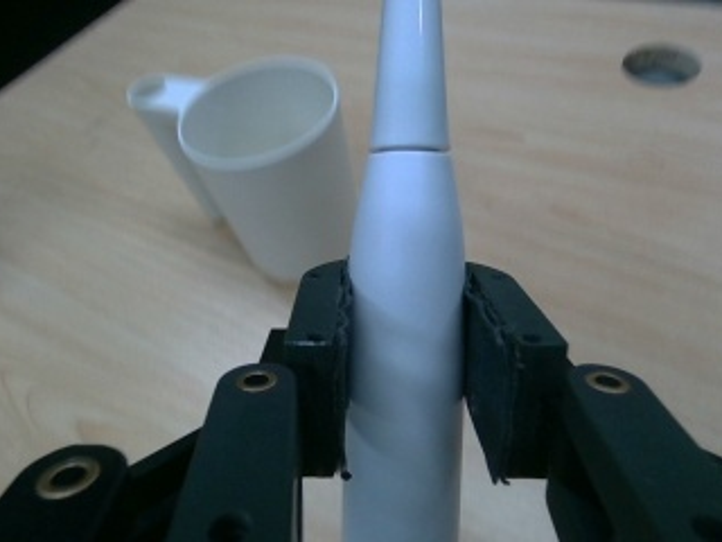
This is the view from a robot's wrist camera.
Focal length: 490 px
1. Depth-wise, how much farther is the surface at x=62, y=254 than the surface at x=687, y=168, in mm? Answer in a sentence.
The difference in camera distance, the surface at x=62, y=254 minus the surface at x=687, y=168, is 47 millimetres.
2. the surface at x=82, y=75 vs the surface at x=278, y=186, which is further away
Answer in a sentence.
Between the surface at x=82, y=75 and the surface at x=278, y=186, the more distant from the lens is the surface at x=82, y=75.
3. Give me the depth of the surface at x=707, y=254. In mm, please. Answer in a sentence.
The estimated depth of the surface at x=707, y=254 from the camera is 252 millimetres.
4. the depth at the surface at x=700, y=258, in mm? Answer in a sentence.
The scene depth at the surface at x=700, y=258 is 251 millimetres.
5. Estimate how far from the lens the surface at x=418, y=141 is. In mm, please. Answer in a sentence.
The surface at x=418, y=141 is at a depth of 88 millimetres.
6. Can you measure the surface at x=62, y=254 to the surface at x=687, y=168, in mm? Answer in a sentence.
The surface at x=687, y=168 lies at a distance from the surface at x=62, y=254 of about 401 millimetres.
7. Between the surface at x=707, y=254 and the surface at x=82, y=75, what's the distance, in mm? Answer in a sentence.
A straight line from the surface at x=707, y=254 to the surface at x=82, y=75 would be 531 millimetres long.
